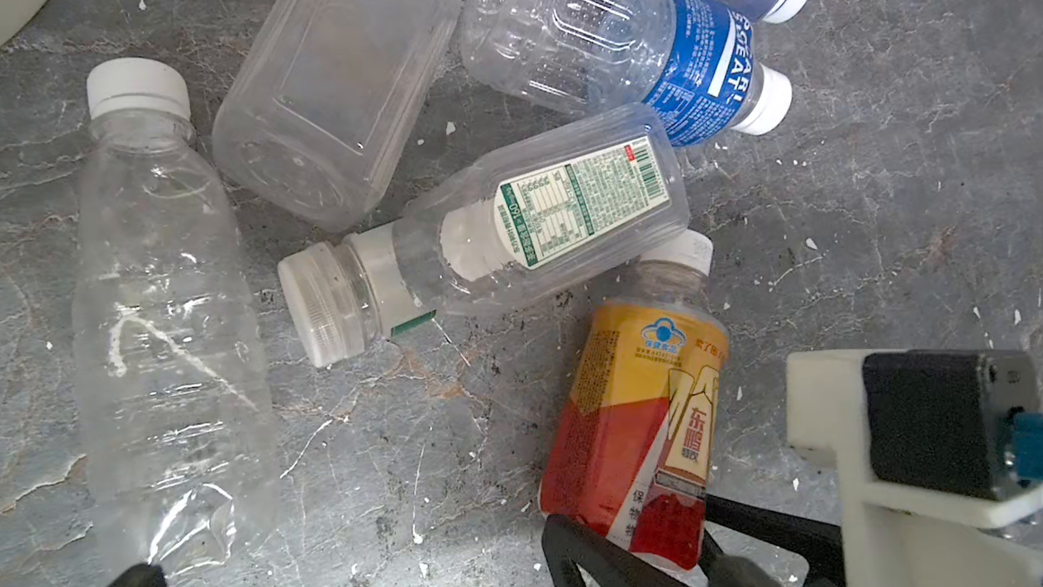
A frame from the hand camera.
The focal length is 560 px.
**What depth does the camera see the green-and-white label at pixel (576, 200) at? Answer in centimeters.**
20.7 cm

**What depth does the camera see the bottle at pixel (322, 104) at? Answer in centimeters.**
17.6 cm

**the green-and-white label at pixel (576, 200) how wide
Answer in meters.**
0.028 m

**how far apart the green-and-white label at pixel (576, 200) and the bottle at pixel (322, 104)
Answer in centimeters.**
9.6 cm

